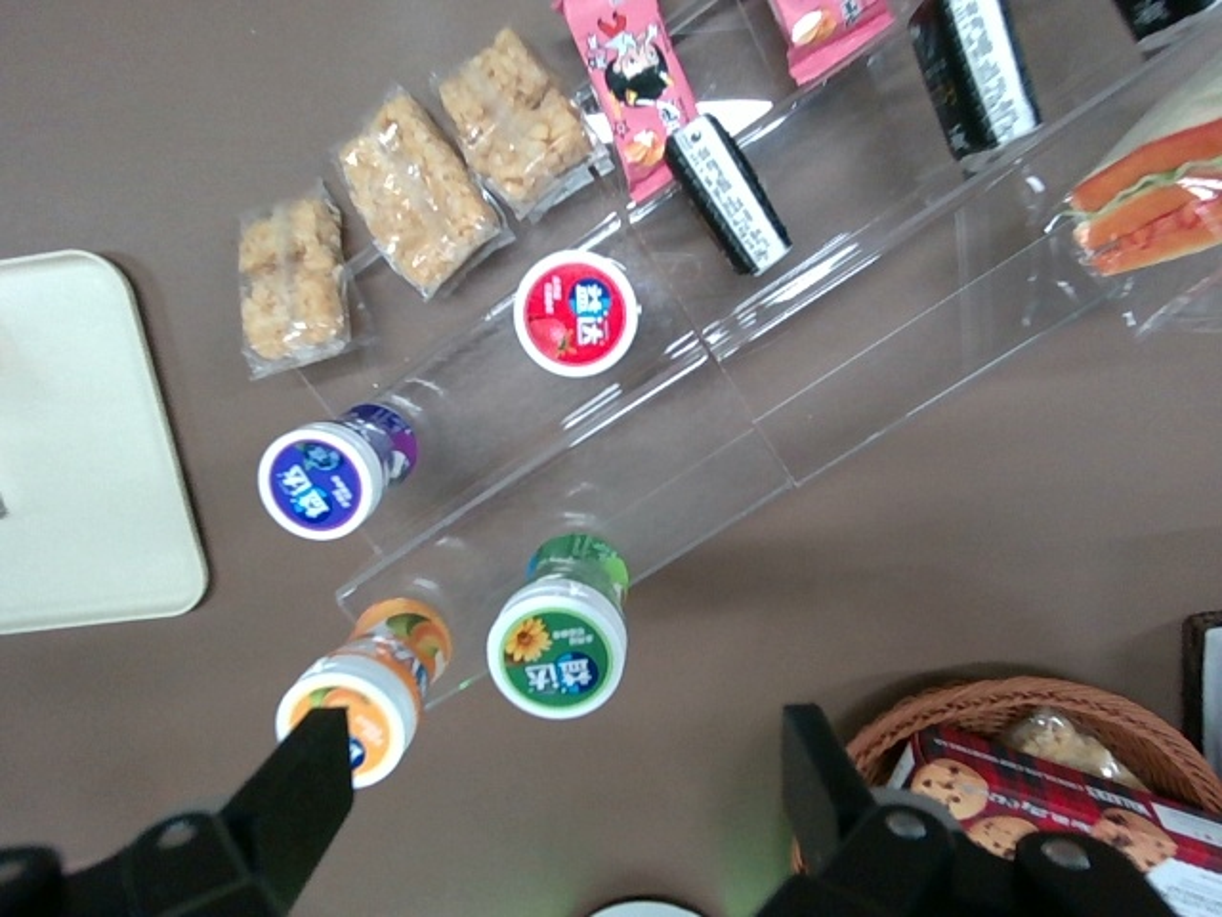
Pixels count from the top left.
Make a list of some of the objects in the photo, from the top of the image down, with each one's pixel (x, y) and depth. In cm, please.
black snack package: [970, 60]; 31.6 cm
pink snack package: [646, 96]; 39.6 cm
black snack package: [701, 155]; 33.0 cm
wrapped sandwich: [1156, 197]; 28.2 cm
clear plastic tray: [911, 270]; 47.0 cm
white plastic tray: [96, 526]; 54.1 cm
brown wicker basket: [1156, 751]; 48.4 cm
red cookie box: [999, 793]; 44.8 cm

